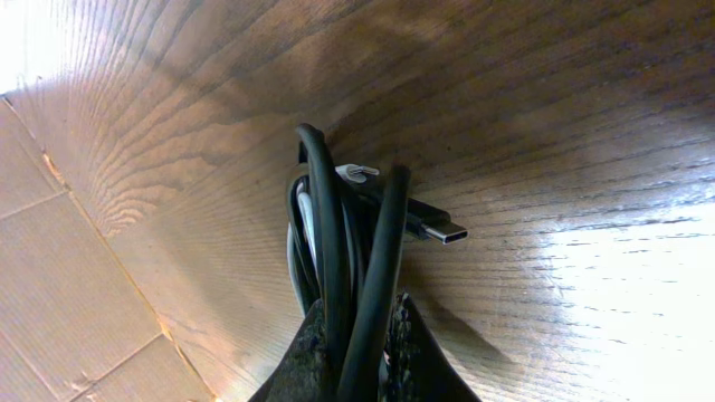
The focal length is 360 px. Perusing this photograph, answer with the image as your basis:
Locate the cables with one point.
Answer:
(324, 223)

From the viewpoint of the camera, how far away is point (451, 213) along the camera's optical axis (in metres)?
0.111

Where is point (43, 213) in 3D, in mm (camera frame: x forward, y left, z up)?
(729, 632, -30)

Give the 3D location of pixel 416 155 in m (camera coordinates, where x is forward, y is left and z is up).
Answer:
(0.110, -0.019, 0.013)

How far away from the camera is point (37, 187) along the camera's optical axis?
0.731m

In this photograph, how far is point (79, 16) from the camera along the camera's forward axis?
23.8cm

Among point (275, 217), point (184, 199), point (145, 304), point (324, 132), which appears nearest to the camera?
point (324, 132)

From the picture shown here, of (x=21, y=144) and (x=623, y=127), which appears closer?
(x=623, y=127)

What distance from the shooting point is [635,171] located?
0.243 feet

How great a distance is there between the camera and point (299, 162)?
0.148 metres

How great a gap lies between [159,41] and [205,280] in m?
0.249

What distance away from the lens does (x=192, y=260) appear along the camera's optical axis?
0.354m

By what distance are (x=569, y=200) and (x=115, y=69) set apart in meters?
0.277

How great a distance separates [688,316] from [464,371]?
8.5cm

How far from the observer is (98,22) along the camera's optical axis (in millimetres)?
221

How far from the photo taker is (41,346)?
2.299ft

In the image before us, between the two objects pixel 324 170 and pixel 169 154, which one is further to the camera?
pixel 169 154

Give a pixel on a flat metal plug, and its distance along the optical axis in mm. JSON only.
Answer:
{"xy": [440, 230], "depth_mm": 108}

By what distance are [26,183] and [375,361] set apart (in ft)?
3.067
